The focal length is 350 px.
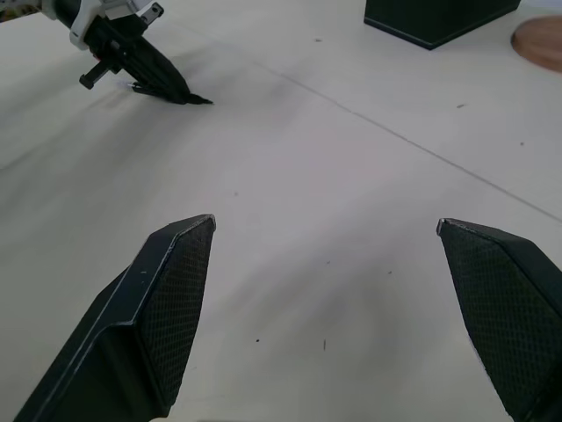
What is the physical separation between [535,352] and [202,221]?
7.8 centimetres

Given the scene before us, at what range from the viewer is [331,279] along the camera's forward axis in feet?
0.684

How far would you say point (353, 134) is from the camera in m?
0.310

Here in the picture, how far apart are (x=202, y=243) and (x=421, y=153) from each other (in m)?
0.247

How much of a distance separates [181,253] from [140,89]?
354mm

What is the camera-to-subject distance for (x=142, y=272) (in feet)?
0.219

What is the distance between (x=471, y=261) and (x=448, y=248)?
0.50 inches

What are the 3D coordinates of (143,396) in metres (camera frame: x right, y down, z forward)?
(-0.025, 0.035, 0.064)

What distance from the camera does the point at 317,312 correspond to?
0.644ft

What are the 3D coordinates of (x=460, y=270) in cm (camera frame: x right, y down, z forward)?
(4.9, 1.6, 9.1)

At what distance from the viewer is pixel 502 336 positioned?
72mm

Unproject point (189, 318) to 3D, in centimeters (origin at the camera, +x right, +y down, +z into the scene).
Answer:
(-2.0, 2.5, 7.9)

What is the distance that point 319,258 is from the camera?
0.219 meters

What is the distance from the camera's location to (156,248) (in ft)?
0.239

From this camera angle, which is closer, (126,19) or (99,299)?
(99,299)

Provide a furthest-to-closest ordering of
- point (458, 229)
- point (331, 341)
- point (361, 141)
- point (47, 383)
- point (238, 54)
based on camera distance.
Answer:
point (238, 54), point (361, 141), point (331, 341), point (458, 229), point (47, 383)

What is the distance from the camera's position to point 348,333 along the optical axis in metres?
0.185

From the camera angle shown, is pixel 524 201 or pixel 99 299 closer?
pixel 99 299

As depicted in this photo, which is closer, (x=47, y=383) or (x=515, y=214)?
(x=47, y=383)

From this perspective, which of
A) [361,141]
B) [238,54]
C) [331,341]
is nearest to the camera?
[331,341]

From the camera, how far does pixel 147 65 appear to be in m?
0.336

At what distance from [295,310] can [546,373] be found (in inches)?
5.72
